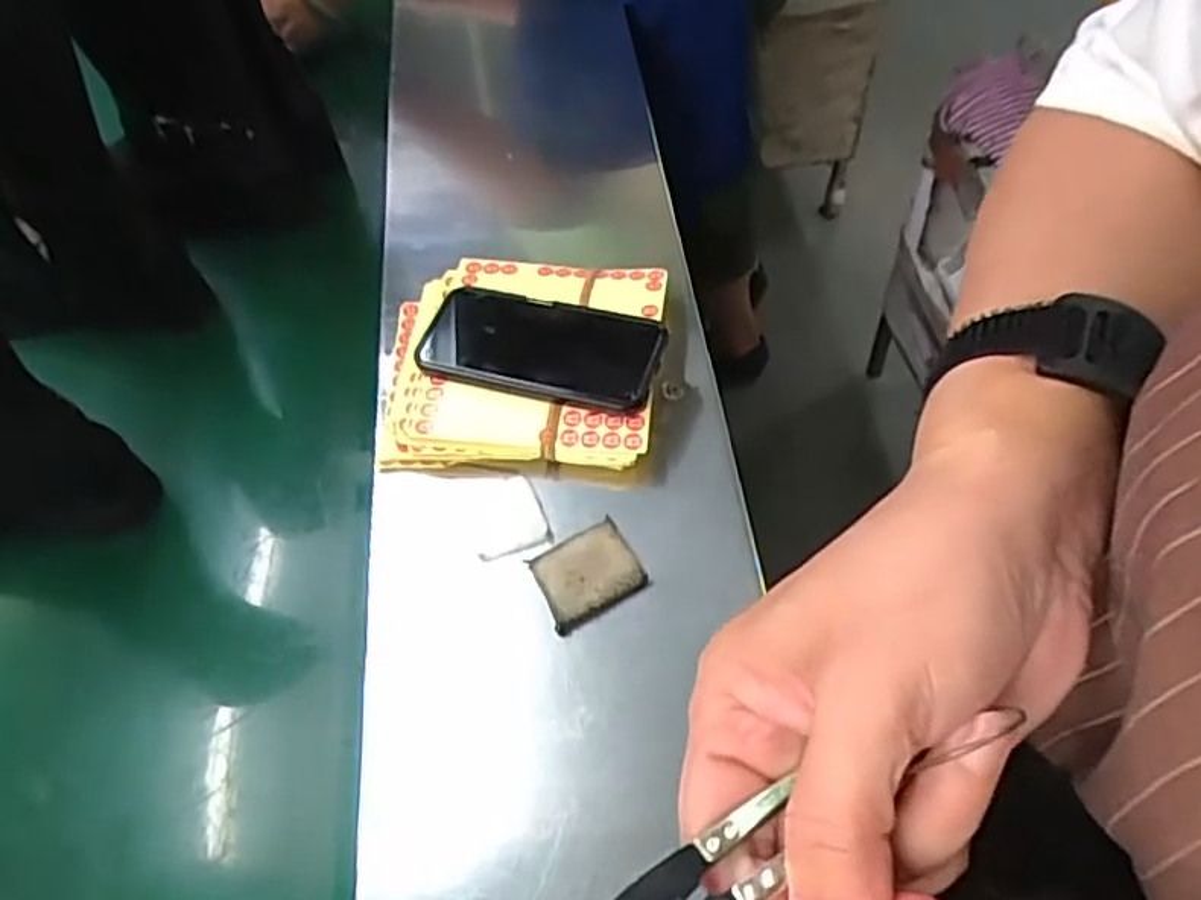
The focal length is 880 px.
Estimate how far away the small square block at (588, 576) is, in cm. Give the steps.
Edges: (546, 601), (633, 550)
Actual size across the view: about 6.2 cm
Size in pixels = sqrt((633 - 546)^2 + (601 - 550)^2) = 101 px
Depth = focal length * actual size / size in pixels = 880 * 6.2 / 101 = 54.0 cm
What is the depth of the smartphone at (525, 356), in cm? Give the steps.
Edges: (427, 327), (656, 373)
Actual size across the view: about 16.0 cm
Size in pixels = sqrt((656 - 427)^2 + (373 - 327)^2) = 234 px
Depth = focal length * actual size / size in pixels = 880 * 16.0 / 234 = 60.2 cm
